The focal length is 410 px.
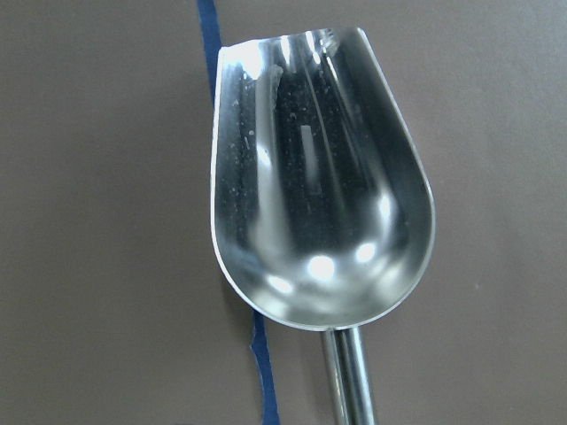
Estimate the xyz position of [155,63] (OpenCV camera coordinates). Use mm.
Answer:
(-69, -79, 219)

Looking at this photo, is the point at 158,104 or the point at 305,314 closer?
the point at 305,314

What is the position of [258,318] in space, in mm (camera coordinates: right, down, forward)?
(-14, 58, 223)

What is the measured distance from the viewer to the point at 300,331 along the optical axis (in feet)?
0.733

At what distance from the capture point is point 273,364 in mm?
223

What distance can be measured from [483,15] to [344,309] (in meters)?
0.175

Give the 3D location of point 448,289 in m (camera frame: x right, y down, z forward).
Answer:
(0.090, 0.043, 0.224)

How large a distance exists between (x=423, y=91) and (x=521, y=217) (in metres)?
0.087

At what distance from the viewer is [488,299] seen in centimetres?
22.5

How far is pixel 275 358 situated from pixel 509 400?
0.132 metres

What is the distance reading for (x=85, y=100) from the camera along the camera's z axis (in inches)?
8.62

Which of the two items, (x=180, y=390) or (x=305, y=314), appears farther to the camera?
(x=180, y=390)

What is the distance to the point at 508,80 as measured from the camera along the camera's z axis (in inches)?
8.76

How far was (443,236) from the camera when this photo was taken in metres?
0.224

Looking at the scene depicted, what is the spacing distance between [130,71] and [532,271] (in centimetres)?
24.4

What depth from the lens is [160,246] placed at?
221 mm

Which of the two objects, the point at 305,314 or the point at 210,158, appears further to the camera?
the point at 210,158

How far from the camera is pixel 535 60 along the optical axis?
223 millimetres

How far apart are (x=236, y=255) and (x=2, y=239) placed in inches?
5.31

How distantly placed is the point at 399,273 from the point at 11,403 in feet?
0.715

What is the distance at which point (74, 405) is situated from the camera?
0.222m
